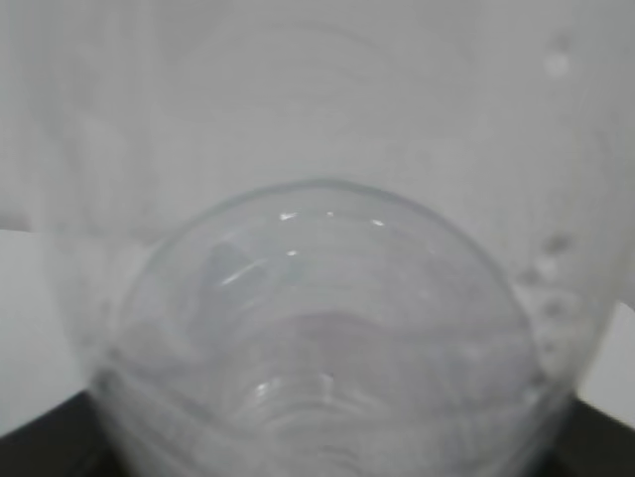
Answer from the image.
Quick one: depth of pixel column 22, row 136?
424 millimeters

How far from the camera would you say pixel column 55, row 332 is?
374 millimeters

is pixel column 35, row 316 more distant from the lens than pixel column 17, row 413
yes

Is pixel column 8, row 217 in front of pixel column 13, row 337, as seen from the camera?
no

